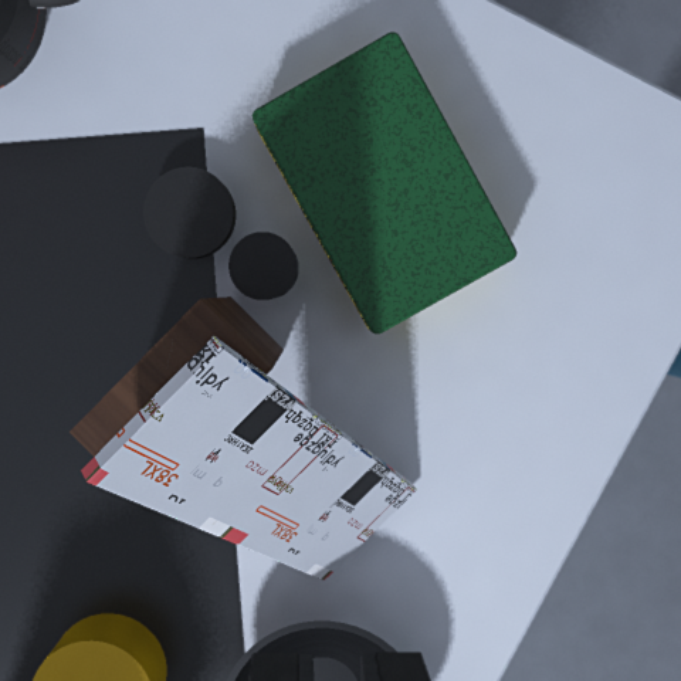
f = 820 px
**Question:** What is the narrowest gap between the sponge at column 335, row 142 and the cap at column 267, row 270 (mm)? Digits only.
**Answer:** 11

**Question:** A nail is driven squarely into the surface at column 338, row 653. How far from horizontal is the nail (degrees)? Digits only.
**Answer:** 50

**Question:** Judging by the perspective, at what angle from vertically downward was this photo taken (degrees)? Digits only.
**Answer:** 4

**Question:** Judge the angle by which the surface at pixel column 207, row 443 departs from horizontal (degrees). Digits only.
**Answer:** 49

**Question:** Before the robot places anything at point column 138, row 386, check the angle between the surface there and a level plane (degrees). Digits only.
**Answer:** 0

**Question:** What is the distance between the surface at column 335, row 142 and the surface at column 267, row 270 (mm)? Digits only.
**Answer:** 55

